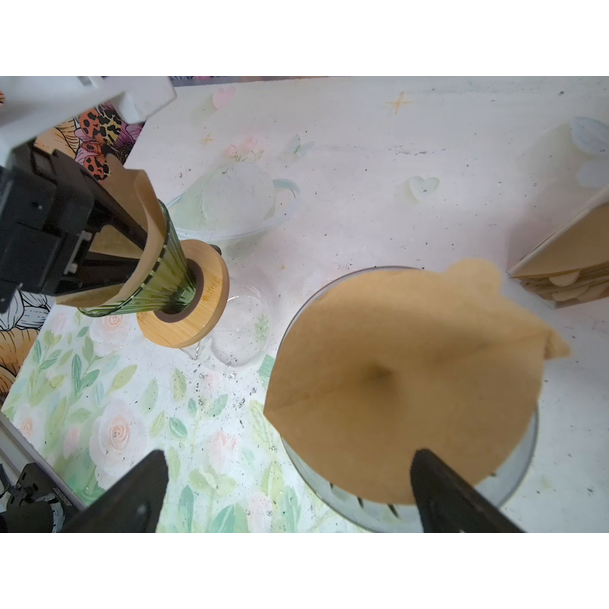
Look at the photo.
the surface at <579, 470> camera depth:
21.8 centimetres
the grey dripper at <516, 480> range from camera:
9.8 centimetres
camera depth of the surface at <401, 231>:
32.2 centimetres
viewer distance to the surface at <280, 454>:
28.4 centimetres
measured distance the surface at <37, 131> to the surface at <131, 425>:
35.6 centimetres
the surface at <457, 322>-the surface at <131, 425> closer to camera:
The surface at <457, 322>
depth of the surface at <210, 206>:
42.9 centimetres
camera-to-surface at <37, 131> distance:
11.9 centimetres
